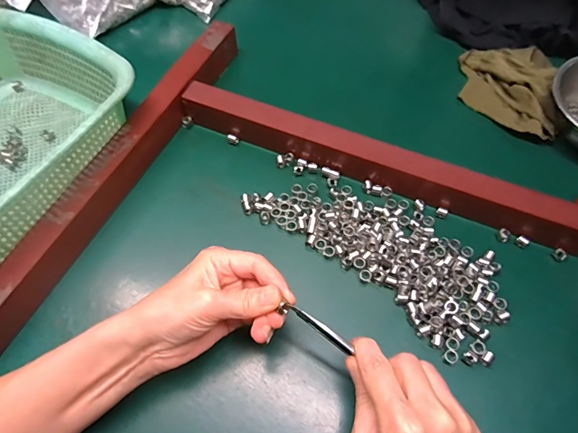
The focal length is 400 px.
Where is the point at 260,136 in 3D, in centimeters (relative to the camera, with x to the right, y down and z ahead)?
(-3.0, -8.4, 42.6)

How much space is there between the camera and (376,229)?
1.194ft

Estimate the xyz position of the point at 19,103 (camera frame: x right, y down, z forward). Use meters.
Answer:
(-0.295, -0.124, 0.454)

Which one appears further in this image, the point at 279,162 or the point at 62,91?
the point at 62,91

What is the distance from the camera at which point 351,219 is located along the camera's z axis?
0.367 m

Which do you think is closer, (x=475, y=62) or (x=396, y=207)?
(x=396, y=207)

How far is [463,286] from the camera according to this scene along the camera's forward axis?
0.332 metres

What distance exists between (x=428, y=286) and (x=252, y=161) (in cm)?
21.2

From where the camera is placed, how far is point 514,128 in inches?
16.42

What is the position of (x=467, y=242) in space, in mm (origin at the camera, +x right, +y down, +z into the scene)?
(160, 23, 358)

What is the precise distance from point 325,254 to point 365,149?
110 millimetres

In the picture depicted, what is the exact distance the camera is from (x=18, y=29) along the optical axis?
420 millimetres

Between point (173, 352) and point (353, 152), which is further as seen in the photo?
point (353, 152)

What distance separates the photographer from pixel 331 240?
358 mm

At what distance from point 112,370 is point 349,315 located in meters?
0.188

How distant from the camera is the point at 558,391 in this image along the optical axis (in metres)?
0.294

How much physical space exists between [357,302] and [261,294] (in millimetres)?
116

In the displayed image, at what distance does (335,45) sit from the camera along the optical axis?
1.805 feet

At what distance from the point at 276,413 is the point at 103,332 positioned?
5.35 inches

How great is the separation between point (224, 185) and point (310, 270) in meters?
0.126

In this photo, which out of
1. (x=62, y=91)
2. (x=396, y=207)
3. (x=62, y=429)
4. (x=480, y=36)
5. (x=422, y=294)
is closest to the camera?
(x=62, y=429)

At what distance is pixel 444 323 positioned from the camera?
0.315 metres

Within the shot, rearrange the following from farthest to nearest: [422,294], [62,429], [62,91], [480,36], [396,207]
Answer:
[480,36], [62,91], [396,207], [422,294], [62,429]
